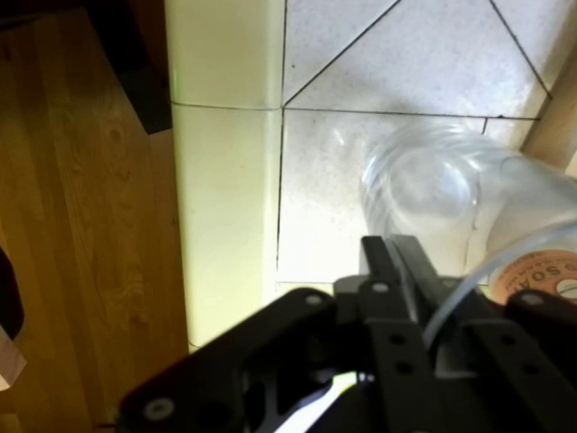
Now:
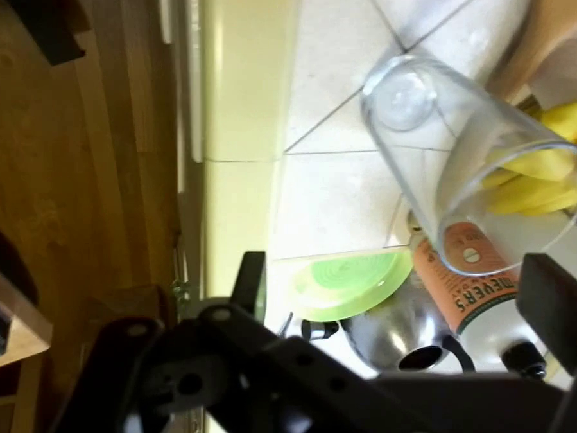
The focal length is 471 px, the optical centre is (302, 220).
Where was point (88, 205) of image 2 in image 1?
[172, 281]
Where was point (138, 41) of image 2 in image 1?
hidden
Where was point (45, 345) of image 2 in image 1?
[6, 383]
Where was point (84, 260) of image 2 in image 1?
[162, 340]
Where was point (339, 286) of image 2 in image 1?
hidden
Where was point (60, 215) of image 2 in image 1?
[145, 289]
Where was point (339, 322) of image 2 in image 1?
hidden
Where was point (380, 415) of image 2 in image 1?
on the gripper
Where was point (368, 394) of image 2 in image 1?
on the gripper
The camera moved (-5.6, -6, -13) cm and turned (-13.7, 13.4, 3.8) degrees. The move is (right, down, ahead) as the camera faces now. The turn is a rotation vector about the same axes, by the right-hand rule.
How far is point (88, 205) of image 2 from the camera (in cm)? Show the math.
Match in image 1: (172, 281)
Lens distortion: small
With the camera's turn undone = (172, 281) rotated by (13.7, -13.4, -3.8) degrees = (44, 181)
Shift in x = 44 - 88 = -44 px
Pixels from centre = 44 - 302 = -258 px
Depth = (focal length * move right - pixels from centre * move ahead) / shift = (471 * (-5.6) - (-258) * (-13)) / (-44) = (-2637.6 - 3354) / (-44) = -5991.6 / (-44) = 136.2 cm
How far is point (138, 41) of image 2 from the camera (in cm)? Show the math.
Match in image 1: hidden, so can't triangulate
Estimated depth: about 112.0 cm
